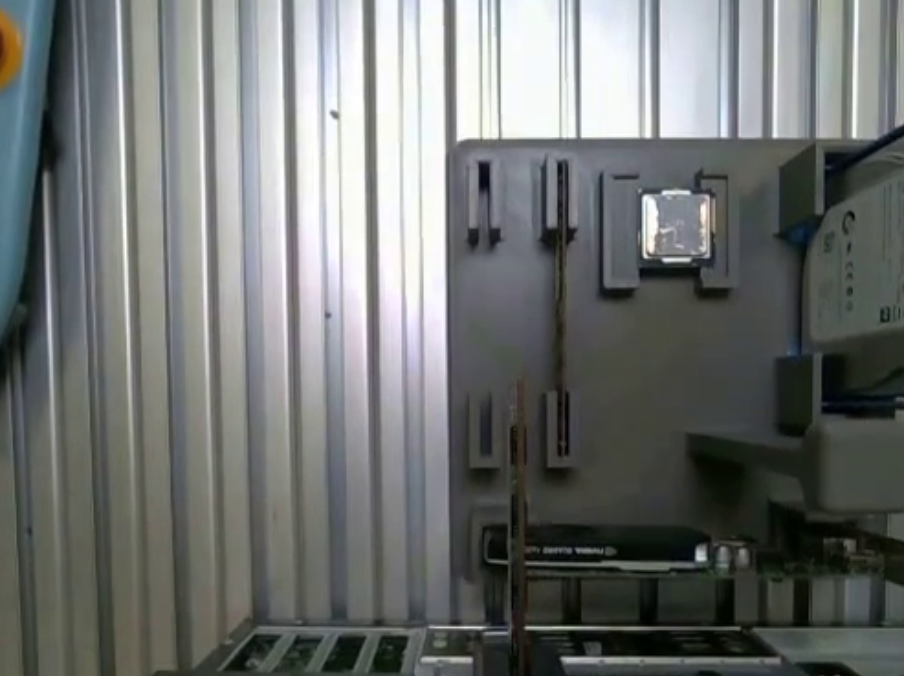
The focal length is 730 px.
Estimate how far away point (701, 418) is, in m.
0.36
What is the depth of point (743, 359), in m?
0.35
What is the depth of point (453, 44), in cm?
35.3
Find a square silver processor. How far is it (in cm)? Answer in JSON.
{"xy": [677, 229], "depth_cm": 33.9}
